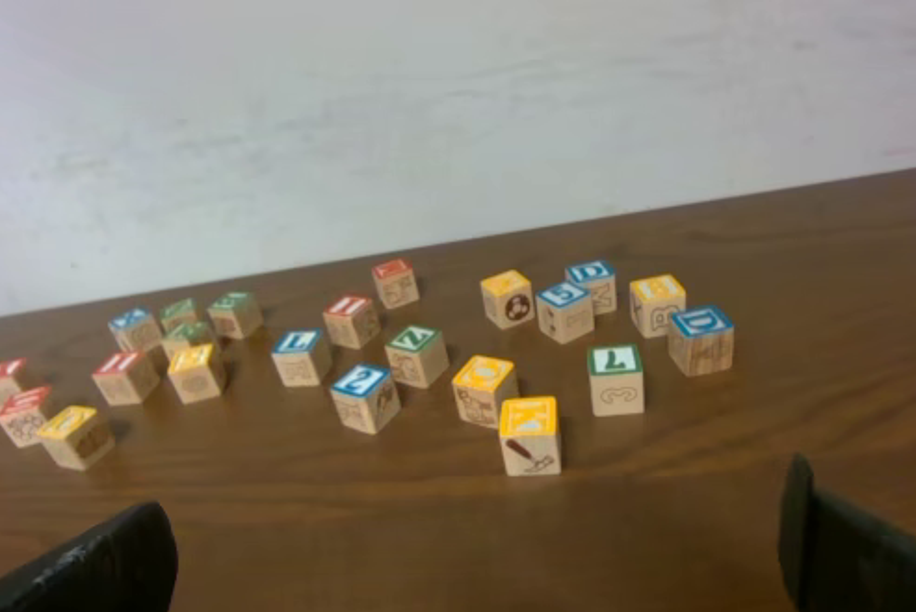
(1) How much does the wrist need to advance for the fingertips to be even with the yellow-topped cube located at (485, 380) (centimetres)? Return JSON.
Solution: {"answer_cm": 24.6}
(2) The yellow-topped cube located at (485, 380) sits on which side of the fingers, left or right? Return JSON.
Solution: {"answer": "right"}
